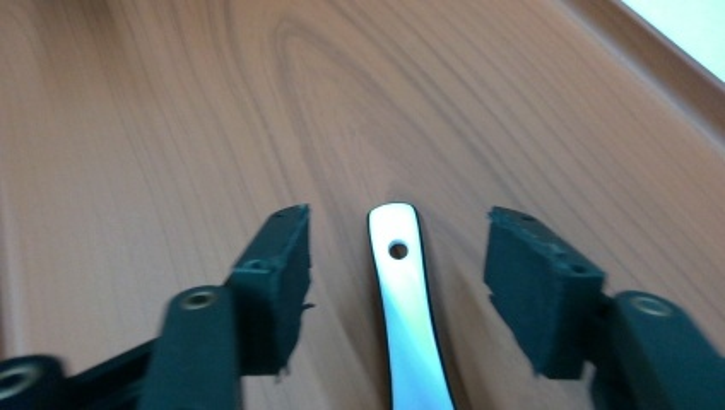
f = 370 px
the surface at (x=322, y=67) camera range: 6.4 in
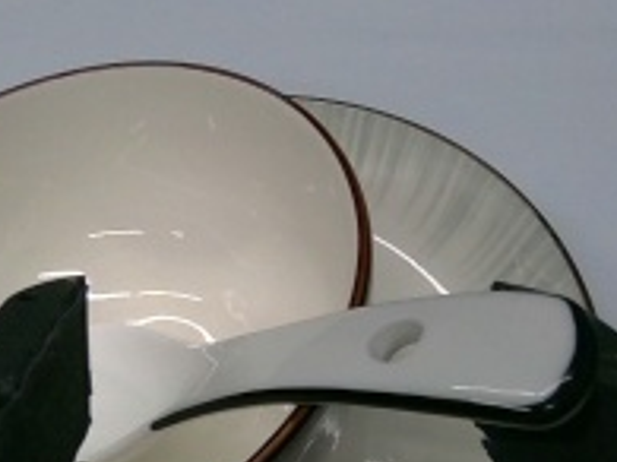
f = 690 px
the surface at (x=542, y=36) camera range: 10.6 in
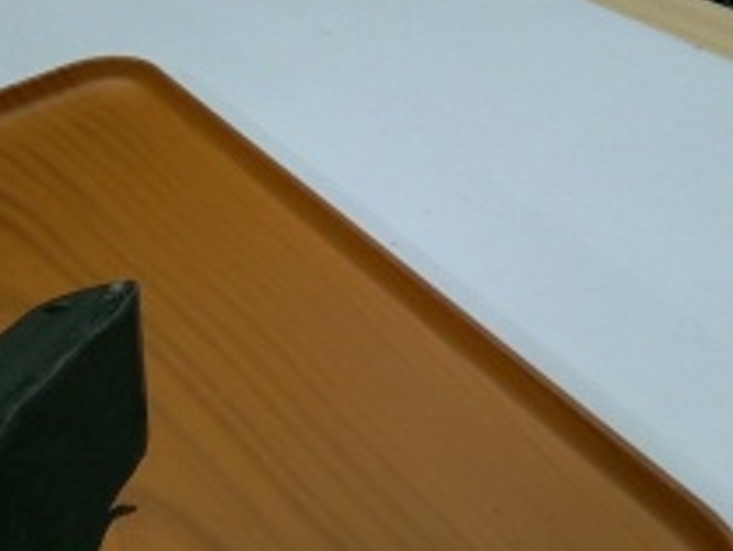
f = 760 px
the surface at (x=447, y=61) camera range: 15.3 in
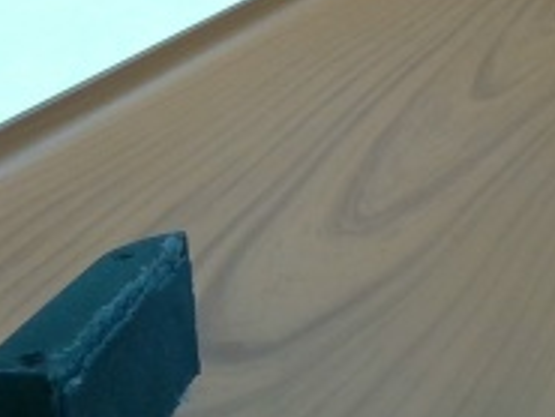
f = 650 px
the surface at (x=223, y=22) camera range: 12.3 in
